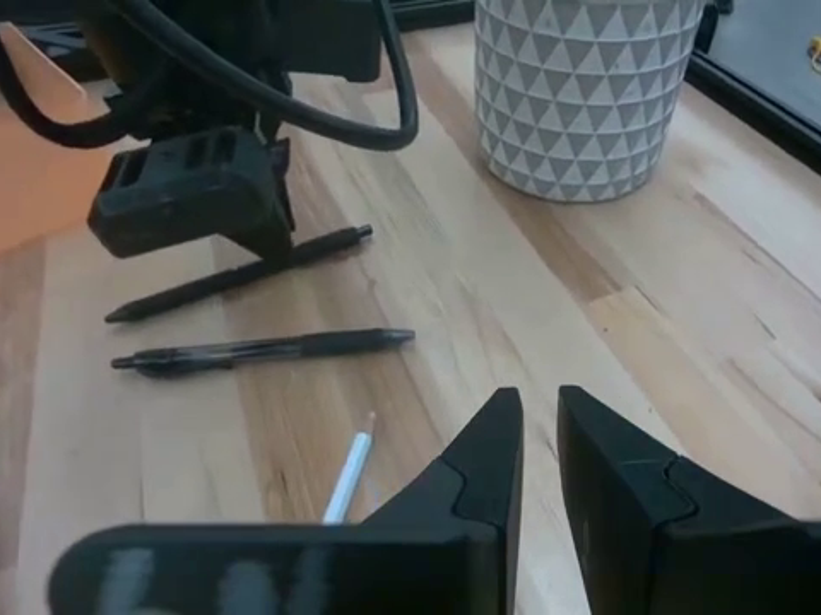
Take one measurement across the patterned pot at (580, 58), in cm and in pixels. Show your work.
True size ~ 12.2 cm
Edge pixels: (476, 100), (676, 100)
Size in pixels = 676 - 476 = 200 px
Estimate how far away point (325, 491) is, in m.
0.23
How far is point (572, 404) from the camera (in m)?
0.10
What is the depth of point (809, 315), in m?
0.31
